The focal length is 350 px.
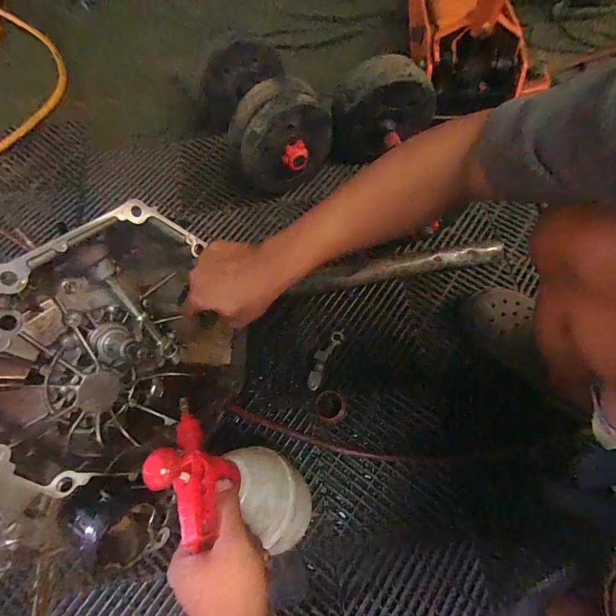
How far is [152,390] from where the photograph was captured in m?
0.538

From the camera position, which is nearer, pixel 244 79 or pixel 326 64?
pixel 244 79

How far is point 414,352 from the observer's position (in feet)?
1.966

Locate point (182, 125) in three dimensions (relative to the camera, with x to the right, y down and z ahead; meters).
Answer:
(-0.388, -0.566, 1.098)

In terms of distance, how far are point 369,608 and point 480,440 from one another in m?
0.277

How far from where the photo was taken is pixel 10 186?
2.366 ft

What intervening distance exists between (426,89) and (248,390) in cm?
60.5

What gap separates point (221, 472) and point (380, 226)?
11.31 inches

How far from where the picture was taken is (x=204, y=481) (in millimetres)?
326

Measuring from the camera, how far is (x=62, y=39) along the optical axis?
107.2cm

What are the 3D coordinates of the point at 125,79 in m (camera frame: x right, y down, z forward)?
(-0.580, -0.728, 1.127)

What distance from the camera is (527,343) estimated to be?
0.553 metres

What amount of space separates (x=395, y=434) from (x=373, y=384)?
0.083 m

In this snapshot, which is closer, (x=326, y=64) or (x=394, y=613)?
(x=394, y=613)

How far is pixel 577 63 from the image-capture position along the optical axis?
812 millimetres

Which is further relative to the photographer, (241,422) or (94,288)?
(241,422)

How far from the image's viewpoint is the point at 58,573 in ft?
1.684

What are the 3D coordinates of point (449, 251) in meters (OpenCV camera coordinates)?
(0.246, -0.099, 0.613)

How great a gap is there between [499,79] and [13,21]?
1143 mm

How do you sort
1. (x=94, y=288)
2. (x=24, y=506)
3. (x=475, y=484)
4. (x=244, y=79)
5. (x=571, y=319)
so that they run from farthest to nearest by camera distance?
(x=244, y=79) > (x=475, y=484) > (x=94, y=288) > (x=24, y=506) > (x=571, y=319)

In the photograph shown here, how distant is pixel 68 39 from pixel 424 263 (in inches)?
49.61

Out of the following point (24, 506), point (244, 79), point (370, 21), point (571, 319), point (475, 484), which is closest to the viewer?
point (571, 319)

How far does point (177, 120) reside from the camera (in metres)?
1.071
